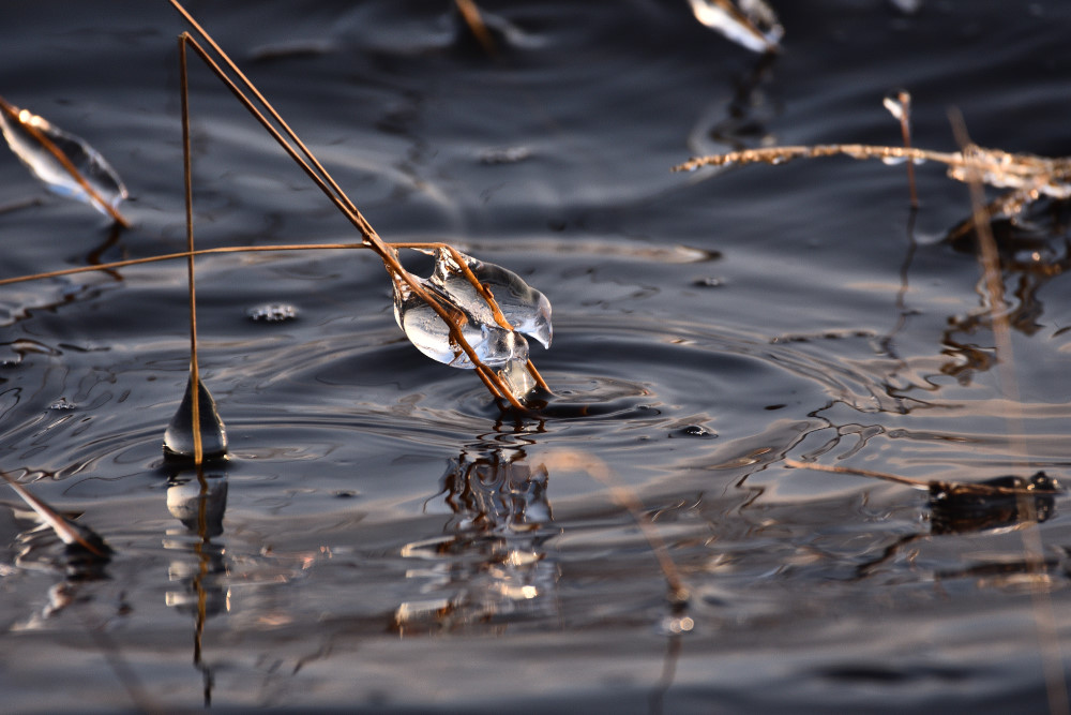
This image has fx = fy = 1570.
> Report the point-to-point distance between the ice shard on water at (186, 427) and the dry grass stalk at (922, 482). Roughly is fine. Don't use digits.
Seven inches
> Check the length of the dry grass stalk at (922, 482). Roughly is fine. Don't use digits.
Two inches
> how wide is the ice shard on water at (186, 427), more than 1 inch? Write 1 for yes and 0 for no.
0
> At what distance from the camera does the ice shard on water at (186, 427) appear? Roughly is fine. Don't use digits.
Fifteen inches
